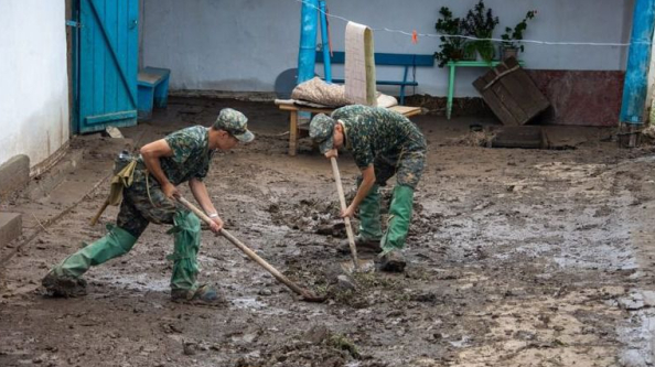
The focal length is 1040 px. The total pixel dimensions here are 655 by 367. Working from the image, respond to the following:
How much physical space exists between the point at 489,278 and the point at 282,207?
311 centimetres

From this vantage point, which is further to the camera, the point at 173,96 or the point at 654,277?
the point at 173,96

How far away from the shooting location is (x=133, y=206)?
6.79 m

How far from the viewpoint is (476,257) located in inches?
336

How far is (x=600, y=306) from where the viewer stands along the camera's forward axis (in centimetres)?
666

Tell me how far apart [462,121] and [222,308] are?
9.55 meters

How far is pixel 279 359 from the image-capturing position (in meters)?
5.87

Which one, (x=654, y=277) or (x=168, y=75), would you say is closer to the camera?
(x=654, y=277)

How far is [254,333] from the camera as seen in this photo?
6.47m

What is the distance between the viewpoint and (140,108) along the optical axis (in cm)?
1448

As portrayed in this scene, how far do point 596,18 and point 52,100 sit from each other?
351 inches

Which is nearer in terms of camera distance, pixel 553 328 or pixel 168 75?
pixel 553 328

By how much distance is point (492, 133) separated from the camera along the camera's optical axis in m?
14.6

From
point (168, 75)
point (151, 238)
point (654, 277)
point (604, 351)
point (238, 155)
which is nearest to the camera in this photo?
point (604, 351)

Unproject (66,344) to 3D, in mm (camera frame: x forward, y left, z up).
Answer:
(5975, 1496, -924)

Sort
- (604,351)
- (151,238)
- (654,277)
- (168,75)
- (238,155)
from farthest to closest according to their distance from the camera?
1. (168,75)
2. (238,155)
3. (151,238)
4. (654,277)
5. (604,351)

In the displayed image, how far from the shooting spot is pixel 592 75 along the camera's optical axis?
16.0m

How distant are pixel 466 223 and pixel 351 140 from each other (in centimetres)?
246

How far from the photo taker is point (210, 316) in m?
6.75

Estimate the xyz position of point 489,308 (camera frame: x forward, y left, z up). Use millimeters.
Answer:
(6880, -1067, -823)

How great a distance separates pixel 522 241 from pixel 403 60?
26.1ft

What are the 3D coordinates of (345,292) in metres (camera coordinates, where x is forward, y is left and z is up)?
(7.24, -0.13, -0.76)

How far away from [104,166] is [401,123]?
428cm
